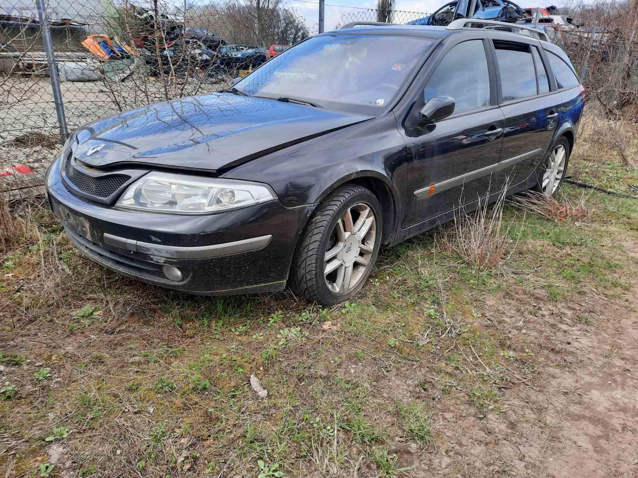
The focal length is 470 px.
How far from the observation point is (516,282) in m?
3.25

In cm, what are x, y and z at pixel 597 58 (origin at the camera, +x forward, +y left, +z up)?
(996, -595, 385)

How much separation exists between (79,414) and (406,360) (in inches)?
59.3

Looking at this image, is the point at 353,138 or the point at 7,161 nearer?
the point at 353,138

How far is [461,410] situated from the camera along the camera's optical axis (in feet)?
6.82

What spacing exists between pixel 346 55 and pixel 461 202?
1384 mm

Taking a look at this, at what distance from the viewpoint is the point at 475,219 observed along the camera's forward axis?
376 cm

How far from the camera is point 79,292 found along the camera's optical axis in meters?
2.76

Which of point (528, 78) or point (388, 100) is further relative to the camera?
point (528, 78)

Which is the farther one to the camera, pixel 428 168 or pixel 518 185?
pixel 518 185

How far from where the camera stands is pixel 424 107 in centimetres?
291

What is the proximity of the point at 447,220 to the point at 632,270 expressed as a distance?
1.46 meters

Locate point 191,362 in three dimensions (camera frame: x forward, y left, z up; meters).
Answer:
(2.23, 0.61, -0.59)

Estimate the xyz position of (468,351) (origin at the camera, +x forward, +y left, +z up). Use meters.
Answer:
(2.50, -0.80, -0.60)

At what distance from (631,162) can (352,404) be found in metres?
6.86

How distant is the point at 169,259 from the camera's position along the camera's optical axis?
7.19 feet

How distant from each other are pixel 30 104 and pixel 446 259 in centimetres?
346

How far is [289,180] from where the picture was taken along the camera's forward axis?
2.32m

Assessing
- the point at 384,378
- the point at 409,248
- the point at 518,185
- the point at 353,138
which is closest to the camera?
the point at 384,378

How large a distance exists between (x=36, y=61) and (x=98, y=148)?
71.7 inches

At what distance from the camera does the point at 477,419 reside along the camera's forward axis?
2041 millimetres

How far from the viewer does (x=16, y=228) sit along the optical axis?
327cm

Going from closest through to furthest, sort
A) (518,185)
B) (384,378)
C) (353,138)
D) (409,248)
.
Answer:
(384,378)
(353,138)
(409,248)
(518,185)
